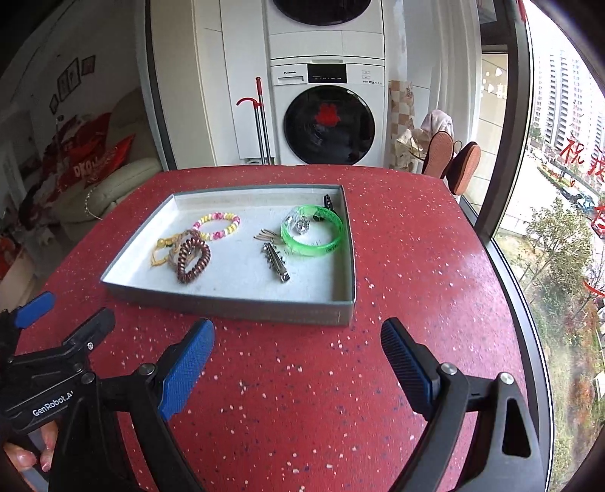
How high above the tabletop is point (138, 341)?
Its height is 0.0 inches.

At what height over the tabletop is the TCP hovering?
I'd estimate 2.7 inches.

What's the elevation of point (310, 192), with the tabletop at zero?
It's 0.9 inches up.

